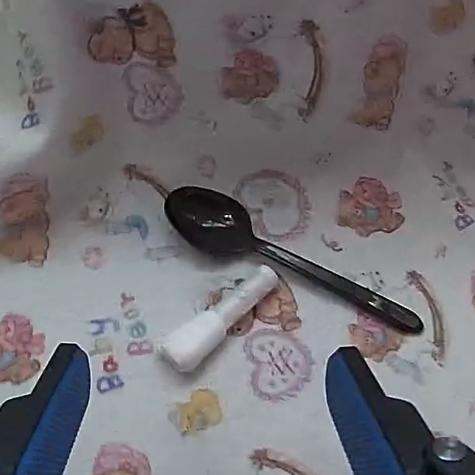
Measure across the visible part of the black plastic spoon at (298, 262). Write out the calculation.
Physical size ≈ 11.7 cm
Endpoints: (164, 200), (421, 320)
Apparent size = sqrt((421 - 164)^2 + (320 - 200)^2) = 284 px
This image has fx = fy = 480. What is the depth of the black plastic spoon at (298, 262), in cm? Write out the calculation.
Depth = focal length * physical size / apparent size = 480 * 11.7 / 284 = 19.8 cm
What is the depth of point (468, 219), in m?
0.20
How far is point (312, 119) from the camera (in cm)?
19.4
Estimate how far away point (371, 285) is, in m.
0.19
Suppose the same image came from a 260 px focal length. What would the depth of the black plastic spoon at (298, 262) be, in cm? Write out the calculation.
Depth = focal length * physical size / apparent size = 260 * 11.7 / 284 = 10.7 cm
